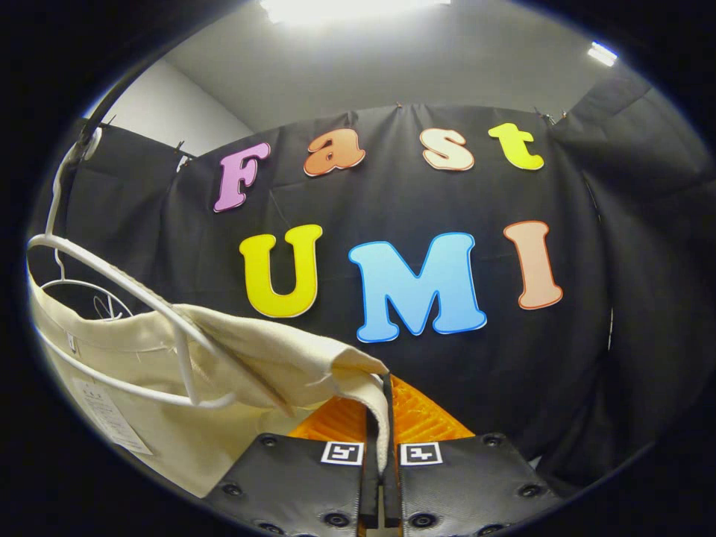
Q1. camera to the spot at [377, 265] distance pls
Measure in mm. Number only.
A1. 642

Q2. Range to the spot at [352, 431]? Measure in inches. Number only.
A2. 3.1

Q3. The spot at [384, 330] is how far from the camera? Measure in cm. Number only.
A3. 60.8

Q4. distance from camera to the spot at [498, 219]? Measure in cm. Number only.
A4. 60.0

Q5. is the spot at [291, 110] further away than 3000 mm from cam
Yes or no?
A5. No.

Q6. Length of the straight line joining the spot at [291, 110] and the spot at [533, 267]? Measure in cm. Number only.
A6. 244.3

